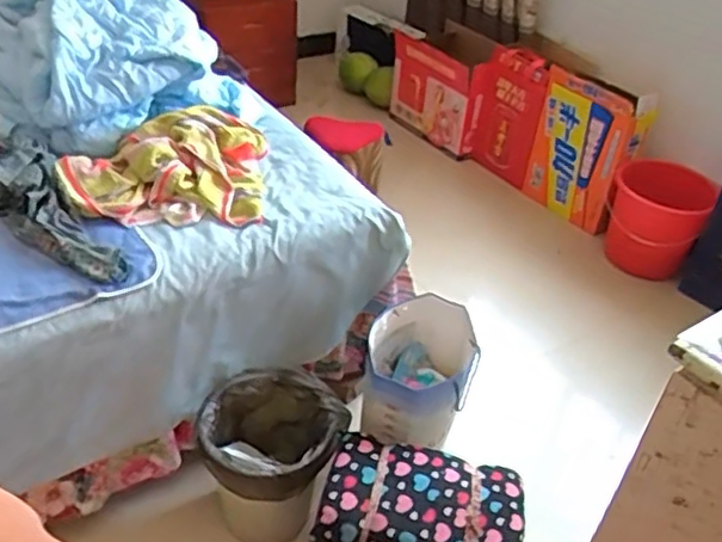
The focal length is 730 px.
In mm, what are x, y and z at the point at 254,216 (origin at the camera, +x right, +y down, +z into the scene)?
(-212, -109, 1481)

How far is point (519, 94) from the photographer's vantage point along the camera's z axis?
260.6 cm

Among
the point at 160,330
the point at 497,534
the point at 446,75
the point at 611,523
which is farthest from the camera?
the point at 446,75

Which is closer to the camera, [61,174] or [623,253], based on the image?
[61,174]

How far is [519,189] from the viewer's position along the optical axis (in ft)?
8.873

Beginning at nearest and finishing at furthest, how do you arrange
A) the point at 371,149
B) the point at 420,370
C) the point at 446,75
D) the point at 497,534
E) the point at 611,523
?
the point at 611,523 → the point at 497,534 → the point at 420,370 → the point at 371,149 → the point at 446,75

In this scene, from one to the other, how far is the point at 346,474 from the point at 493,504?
257 mm

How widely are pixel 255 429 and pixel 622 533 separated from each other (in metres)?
0.763

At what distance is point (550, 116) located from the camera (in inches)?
97.40

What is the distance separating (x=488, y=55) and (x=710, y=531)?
2128 mm

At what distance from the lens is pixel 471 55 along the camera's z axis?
9.050 ft

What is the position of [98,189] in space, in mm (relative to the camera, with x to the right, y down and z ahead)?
(-514, -160, 1465)

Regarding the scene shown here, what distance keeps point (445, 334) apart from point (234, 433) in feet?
1.587

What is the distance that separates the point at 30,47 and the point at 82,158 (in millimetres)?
268

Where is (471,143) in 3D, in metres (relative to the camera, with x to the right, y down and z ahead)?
(0.429, -0.491, 2.811)

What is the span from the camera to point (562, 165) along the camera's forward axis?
100.26 inches

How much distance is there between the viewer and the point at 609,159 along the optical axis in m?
2.412

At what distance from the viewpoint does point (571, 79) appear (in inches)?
93.92

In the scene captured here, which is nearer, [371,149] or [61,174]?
[61,174]

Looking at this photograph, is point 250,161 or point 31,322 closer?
point 31,322

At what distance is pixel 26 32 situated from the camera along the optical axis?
1.576 meters

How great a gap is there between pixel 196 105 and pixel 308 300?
1.690 feet

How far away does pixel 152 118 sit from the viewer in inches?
61.55
